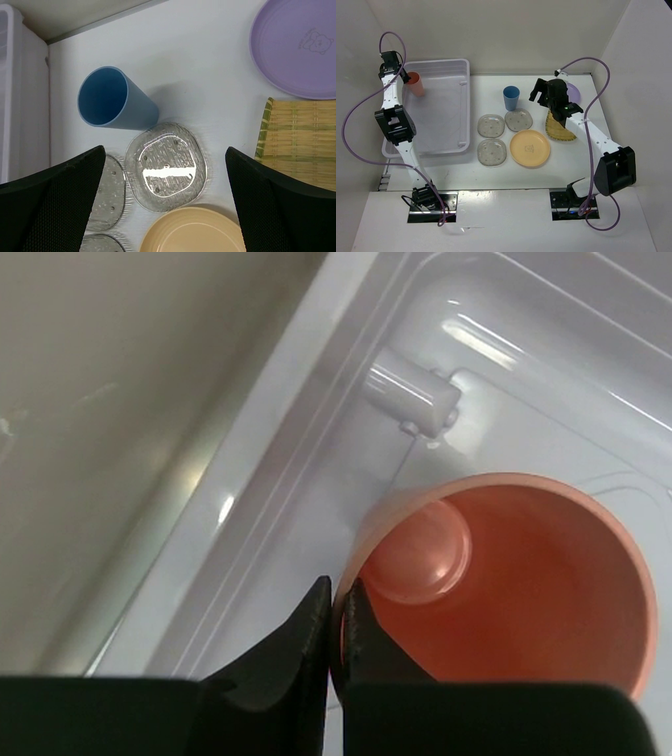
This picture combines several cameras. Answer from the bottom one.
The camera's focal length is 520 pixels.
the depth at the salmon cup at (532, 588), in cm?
Maybe 18 cm.

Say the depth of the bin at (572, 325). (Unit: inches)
Close to 10 in.

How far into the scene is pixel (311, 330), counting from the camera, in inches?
That's 7 in.

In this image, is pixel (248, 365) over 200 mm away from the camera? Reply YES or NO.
YES

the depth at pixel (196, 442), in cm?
Roughly 29 cm.

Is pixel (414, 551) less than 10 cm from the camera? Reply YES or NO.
NO

